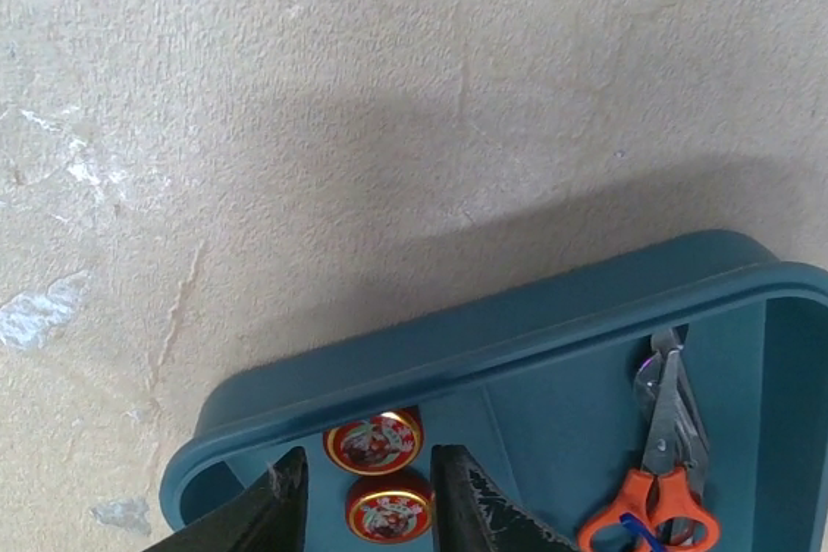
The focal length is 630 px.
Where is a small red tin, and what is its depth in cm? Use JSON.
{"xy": [372, 445], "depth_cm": 16.2}
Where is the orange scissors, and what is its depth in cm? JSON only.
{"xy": [658, 499], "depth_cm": 18.9}
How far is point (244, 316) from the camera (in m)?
0.14
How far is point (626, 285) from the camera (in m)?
0.13
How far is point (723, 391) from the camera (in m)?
0.17
